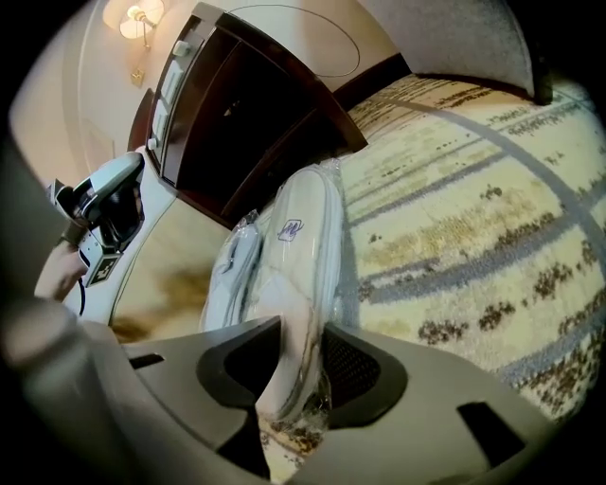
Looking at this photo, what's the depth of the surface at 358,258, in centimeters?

I'd estimate 14.3 cm.

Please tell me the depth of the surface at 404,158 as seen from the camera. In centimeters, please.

I'd estimate 15.4 cm.

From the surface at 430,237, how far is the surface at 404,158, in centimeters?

The distance is about 13.0 cm.

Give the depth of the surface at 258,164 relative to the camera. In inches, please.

About 12.1 in from the camera.

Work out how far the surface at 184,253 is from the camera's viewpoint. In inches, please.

15.1 in from the camera.

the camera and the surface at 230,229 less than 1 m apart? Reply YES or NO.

YES

